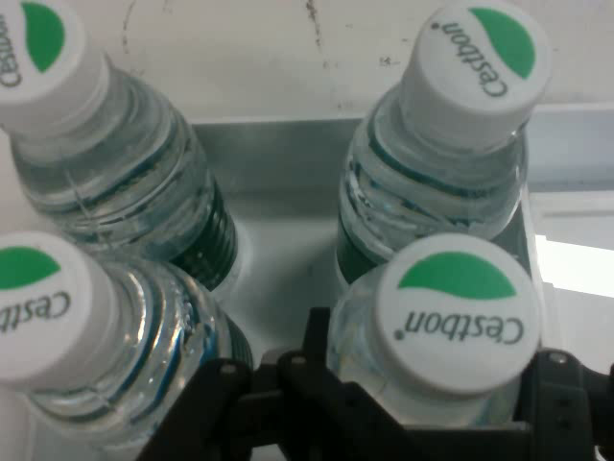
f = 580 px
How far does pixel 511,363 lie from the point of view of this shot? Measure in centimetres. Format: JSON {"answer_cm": 12.0}
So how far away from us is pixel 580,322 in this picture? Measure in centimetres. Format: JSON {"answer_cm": 23.3}
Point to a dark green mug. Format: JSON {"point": null}
